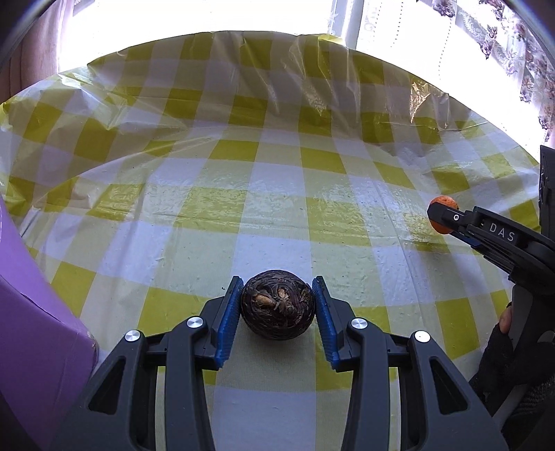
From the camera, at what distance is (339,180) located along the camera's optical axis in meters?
0.24

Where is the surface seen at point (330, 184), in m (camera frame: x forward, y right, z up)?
(0.232, 0.058, 0.052)

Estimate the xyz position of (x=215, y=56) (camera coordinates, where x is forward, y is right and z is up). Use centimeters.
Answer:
(25.1, -10.3, 28.4)

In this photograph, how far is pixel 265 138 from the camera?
0.958 ft

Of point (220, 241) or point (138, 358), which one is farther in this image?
point (220, 241)

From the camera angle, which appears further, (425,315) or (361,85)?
(361,85)

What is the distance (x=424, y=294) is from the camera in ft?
0.49

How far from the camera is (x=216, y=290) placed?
135 millimetres

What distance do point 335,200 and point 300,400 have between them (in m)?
0.18

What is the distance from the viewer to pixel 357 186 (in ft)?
0.78

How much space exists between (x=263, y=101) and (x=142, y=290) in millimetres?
325

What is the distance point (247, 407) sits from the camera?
88 mm

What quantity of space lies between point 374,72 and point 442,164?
0.660 feet

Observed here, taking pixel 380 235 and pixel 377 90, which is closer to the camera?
pixel 380 235

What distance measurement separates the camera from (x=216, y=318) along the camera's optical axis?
0.08 meters

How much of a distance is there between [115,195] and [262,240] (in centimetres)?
17.3

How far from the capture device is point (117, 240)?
14.7cm

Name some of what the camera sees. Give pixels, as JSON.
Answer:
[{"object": "purple box", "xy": [38, 312]}]
